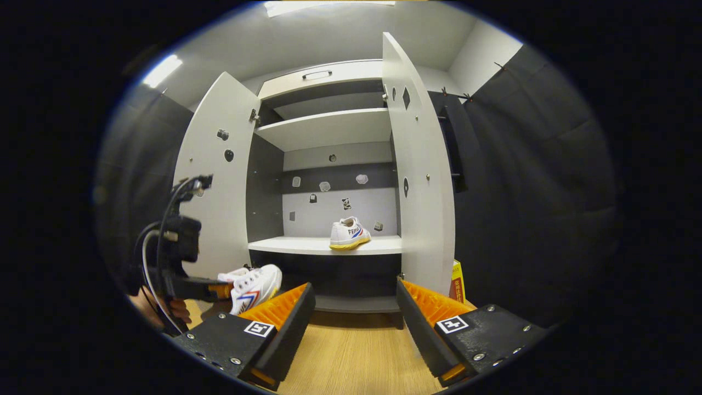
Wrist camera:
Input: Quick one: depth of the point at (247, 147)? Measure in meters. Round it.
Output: ~0.49 m
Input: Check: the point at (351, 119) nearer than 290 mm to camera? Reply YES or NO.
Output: NO
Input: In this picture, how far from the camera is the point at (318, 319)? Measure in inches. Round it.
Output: ~19 in
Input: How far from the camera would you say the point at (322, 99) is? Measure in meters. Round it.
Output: ~0.60 m
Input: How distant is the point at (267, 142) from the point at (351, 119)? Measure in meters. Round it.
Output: ~0.36 m
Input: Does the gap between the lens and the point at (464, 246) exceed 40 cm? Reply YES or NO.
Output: YES
